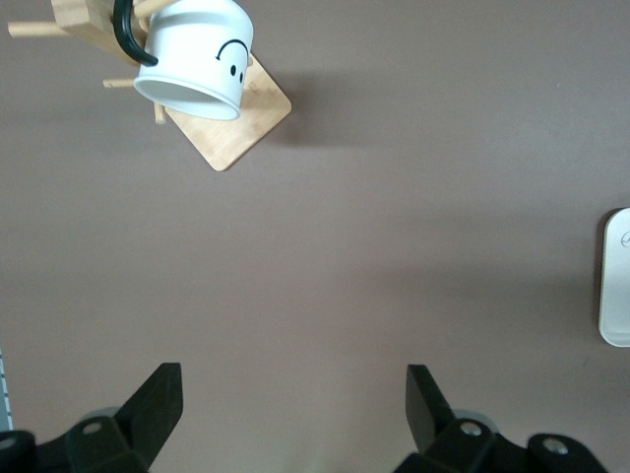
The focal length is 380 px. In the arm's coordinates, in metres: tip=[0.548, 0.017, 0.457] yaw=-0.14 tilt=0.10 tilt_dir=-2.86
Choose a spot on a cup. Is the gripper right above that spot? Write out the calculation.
Cup: at (193, 58)
Going straight down, the gripper lands at: (337, 242)
Offset right in the image ≈ -0.104 m
Offset up in the image ≈ 0.191 m
Image right, in the arm's axes = (cos(yaw), sin(yaw)) = (cos(-0.14), sin(-0.14)) = (0.990, -0.140)
Image up, in the arm's axes = (-sin(yaw), cos(yaw)) = (0.140, 0.990)
Move = offset right × image right + offset up × image up = -0.104 × (0.990, -0.140) + 0.191 × (0.140, 0.990) = (-0.076, 0.204) m
Target = tip + move = (0.548, 0.017) + (-0.076, 0.204) = (0.472, 0.221) m
Distance to move = √((-0.076)² + 0.204²) = 0.218 m
Lined up (within 0.02 m)? 0.218 ≥ 0.02, so no
